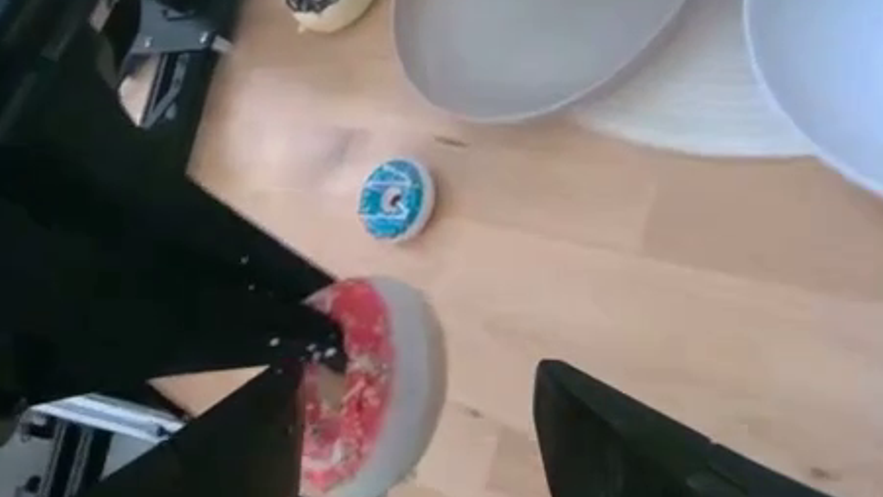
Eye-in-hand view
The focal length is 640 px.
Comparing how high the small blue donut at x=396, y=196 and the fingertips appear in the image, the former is higher.
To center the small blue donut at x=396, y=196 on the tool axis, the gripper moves 0.4 cm to the right and 3.2 cm down.
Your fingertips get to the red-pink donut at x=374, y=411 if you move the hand 1.0 cm to the left, 0.8 cm down and 0.2 cm forward.
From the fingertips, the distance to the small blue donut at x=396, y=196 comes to 26.6 cm.
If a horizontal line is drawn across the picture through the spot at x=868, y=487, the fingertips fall above it.
